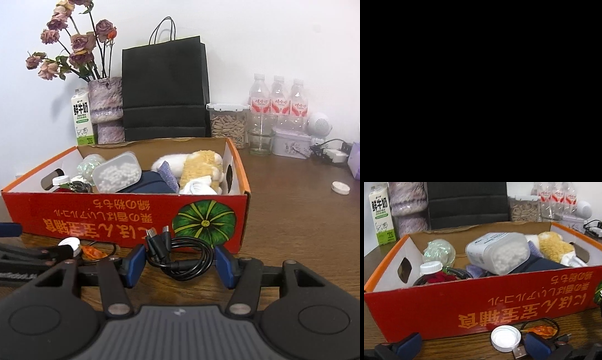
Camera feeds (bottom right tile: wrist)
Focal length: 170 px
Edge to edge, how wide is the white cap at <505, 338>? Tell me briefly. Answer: Just about 3.0 cm.
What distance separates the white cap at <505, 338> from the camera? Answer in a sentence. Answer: That's 16.5 cm.
